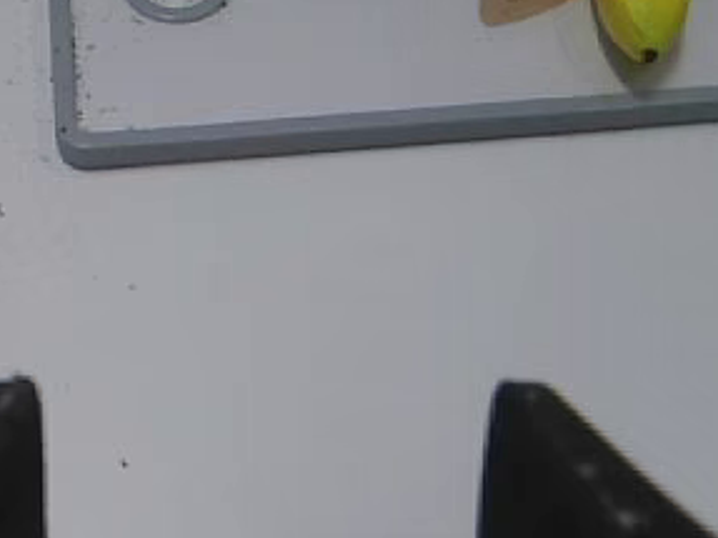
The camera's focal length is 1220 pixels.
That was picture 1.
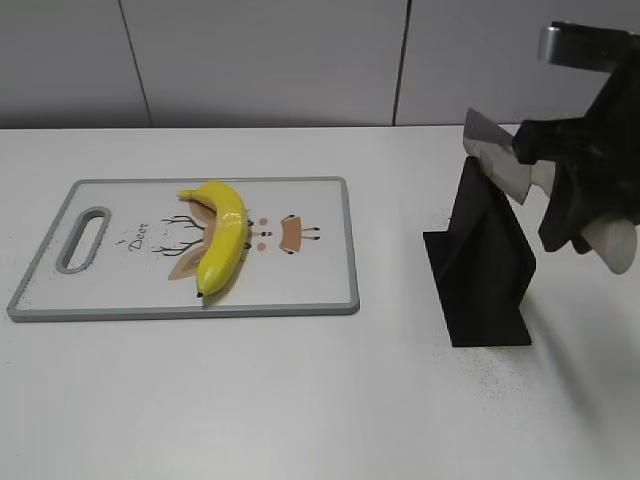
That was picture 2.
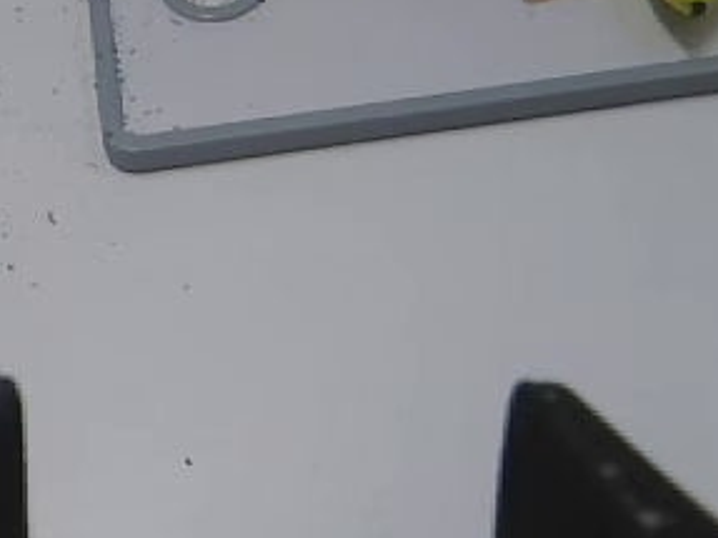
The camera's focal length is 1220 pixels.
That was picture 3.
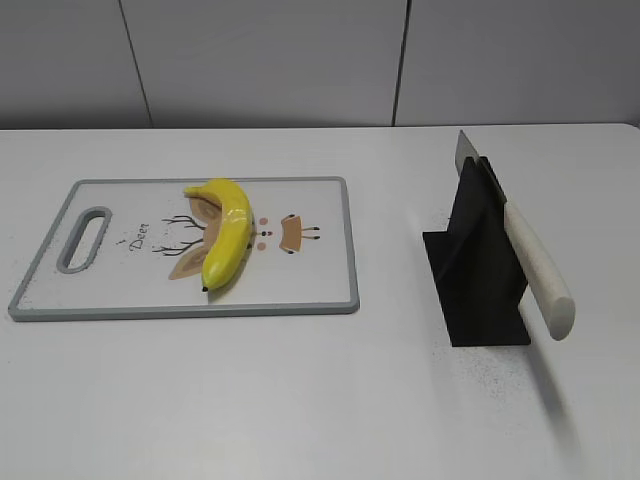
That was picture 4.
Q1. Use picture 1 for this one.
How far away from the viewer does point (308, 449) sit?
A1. 36.2 centimeters

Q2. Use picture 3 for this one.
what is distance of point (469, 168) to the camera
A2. 41.7 centimeters

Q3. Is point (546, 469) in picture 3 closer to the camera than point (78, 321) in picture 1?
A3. yes

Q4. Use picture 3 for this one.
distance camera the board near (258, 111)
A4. 42.5 centimeters

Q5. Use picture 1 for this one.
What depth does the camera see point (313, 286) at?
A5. 39.2 centimeters

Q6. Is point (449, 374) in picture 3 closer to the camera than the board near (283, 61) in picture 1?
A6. yes

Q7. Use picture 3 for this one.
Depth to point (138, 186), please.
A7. 41.1 centimeters

